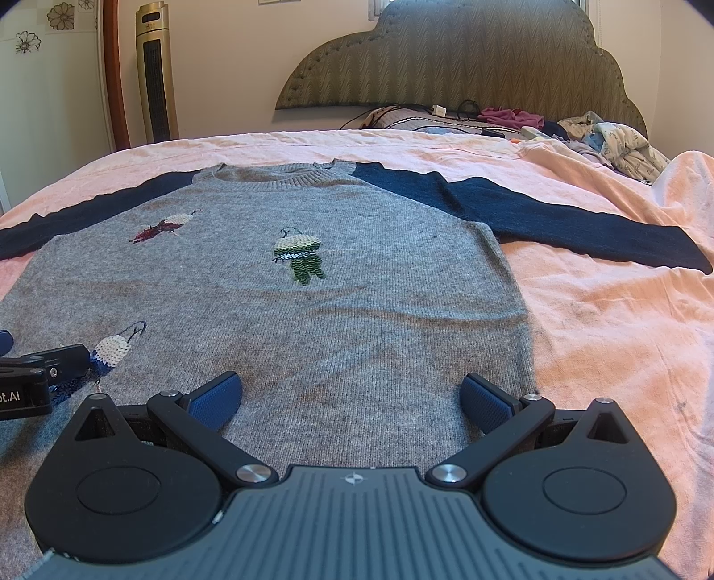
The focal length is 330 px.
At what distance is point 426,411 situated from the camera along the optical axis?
123 millimetres

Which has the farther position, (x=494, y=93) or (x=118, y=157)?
(x=494, y=93)

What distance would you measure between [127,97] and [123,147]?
0.761 ft

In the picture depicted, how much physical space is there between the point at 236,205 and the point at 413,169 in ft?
0.714

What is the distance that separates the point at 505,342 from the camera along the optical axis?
147 millimetres

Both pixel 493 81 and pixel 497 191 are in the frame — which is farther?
pixel 493 81

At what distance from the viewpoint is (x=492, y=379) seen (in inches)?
5.25

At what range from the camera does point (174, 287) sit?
0.185m

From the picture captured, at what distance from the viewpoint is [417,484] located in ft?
0.175

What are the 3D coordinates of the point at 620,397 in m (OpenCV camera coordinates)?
(0.137, 0.051, 0.121)

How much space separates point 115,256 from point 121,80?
1392mm

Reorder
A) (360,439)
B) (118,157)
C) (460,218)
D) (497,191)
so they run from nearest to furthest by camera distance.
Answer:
(360,439), (460,218), (497,191), (118,157)

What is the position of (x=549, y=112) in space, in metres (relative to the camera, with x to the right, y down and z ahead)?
(0.941, -0.878, 1.194)

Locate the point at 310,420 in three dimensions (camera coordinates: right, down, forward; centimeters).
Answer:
(-1.5, 4.7, 12.0)

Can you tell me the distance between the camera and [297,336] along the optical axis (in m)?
0.155

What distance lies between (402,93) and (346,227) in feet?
3.887

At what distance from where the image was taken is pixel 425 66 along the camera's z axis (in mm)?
1067

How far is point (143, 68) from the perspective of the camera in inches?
30.80

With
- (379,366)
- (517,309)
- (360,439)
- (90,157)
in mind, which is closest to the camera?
(360,439)

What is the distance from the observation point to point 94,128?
92.3cm

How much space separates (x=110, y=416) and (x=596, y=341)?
0.728 feet

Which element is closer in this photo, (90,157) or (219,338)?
(219,338)

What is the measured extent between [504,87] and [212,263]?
148.6cm
